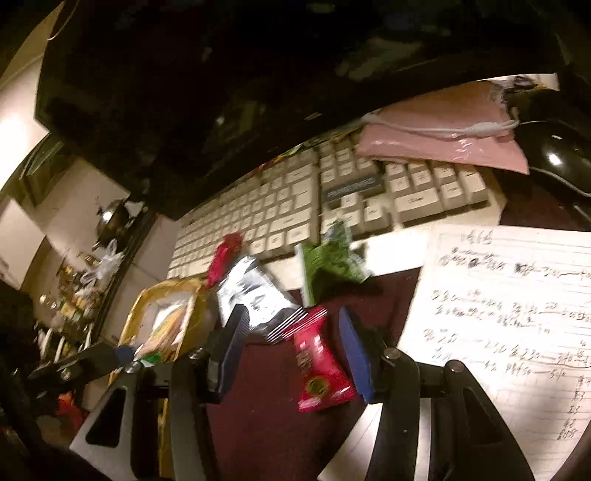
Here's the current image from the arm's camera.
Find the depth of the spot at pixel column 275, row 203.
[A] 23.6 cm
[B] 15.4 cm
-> A
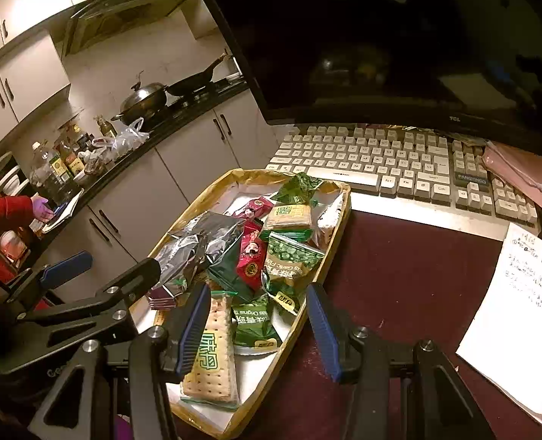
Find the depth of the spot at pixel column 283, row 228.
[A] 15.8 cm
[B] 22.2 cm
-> B
